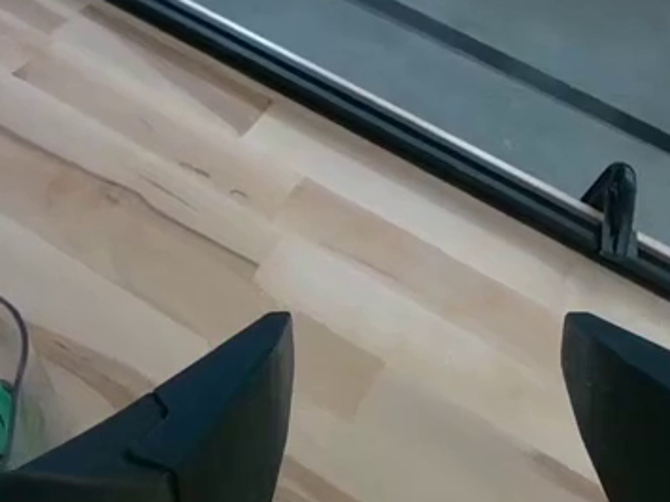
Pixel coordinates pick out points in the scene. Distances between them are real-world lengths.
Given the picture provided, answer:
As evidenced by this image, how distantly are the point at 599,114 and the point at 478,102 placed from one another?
0.360m

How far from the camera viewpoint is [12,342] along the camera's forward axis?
35.5 centimetres

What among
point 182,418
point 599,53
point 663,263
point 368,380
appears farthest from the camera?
point 599,53

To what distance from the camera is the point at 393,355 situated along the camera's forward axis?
1.213 feet

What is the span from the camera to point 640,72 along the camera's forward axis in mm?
1793

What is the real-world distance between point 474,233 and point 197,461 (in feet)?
1.215

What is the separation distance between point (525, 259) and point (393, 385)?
129 millimetres

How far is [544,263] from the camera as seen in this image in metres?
0.409

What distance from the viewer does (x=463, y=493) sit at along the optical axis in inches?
13.18

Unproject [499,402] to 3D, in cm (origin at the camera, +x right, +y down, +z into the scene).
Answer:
(9.8, 9.0, 36.0)

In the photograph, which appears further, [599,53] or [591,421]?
[599,53]

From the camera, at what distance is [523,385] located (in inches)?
14.43

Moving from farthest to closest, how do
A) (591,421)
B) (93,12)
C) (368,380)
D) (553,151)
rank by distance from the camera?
(553,151) → (93,12) → (368,380) → (591,421)

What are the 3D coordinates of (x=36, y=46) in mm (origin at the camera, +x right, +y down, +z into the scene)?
(-217, -150, 462)

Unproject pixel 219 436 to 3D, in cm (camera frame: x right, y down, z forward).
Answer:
(-1.3, 2.0, 7.0)

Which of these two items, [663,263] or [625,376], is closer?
[625,376]

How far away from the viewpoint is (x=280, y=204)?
414mm

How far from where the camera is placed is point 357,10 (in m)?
1.798

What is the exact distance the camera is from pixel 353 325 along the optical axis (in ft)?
1.237

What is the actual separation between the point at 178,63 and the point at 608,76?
65.01 inches

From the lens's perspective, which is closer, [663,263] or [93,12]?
[663,263]

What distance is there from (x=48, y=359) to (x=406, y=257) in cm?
21.7

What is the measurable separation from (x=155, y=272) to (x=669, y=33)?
6.800ft
